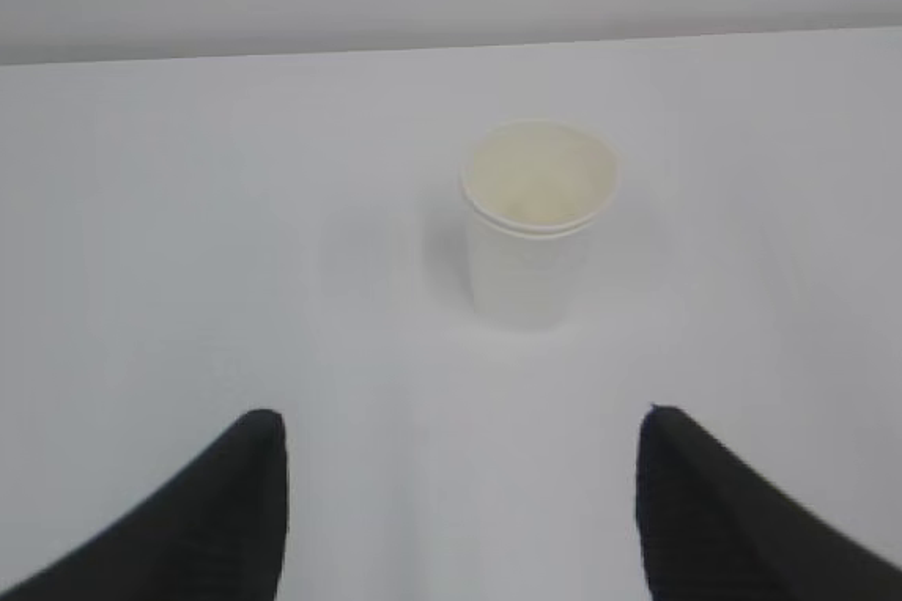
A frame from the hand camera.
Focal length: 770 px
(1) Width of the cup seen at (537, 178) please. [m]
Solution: 0.057 m
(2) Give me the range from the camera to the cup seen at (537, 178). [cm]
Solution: 36.4 cm
